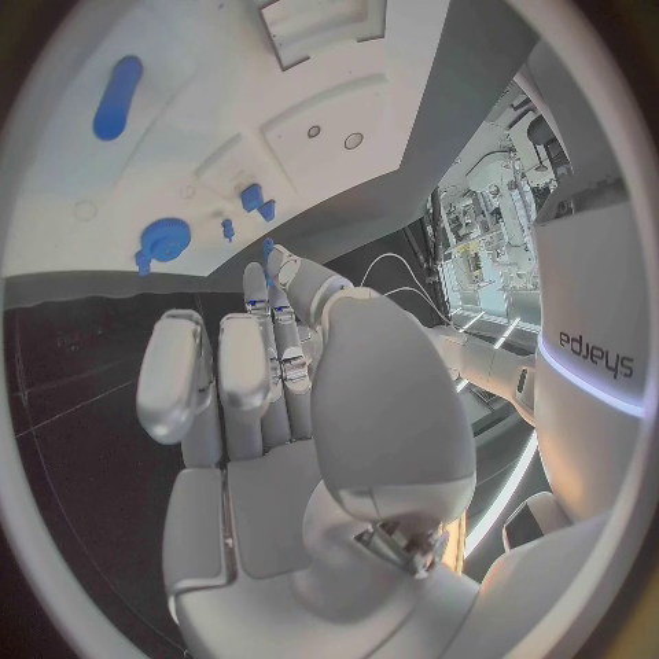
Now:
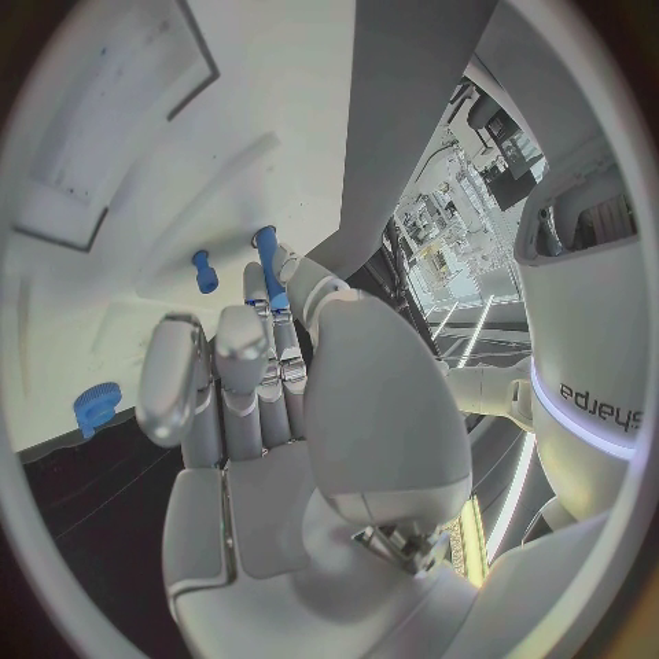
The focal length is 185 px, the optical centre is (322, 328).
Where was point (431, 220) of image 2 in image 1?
[475, 220]
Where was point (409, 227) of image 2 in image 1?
[452, 219]
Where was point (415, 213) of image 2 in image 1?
[460, 207]
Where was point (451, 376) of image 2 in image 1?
[466, 348]
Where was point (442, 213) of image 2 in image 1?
[487, 216]
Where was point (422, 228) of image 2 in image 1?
[464, 225]
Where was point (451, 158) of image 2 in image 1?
[505, 164]
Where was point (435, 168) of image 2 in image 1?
[489, 168]
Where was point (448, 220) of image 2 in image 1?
[491, 225]
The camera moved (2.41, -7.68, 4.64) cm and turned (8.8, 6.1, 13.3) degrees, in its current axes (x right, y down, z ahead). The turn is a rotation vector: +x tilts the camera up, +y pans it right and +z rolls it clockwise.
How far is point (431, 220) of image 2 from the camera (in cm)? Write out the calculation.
In image 1: (475, 220)
Lens distortion: too large to triangulate
Depth by eye ≈ 296.4 cm
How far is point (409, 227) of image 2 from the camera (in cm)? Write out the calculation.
In image 1: (452, 219)
Lens distortion: too large to triangulate
Depth by eye ≈ 313.5 cm
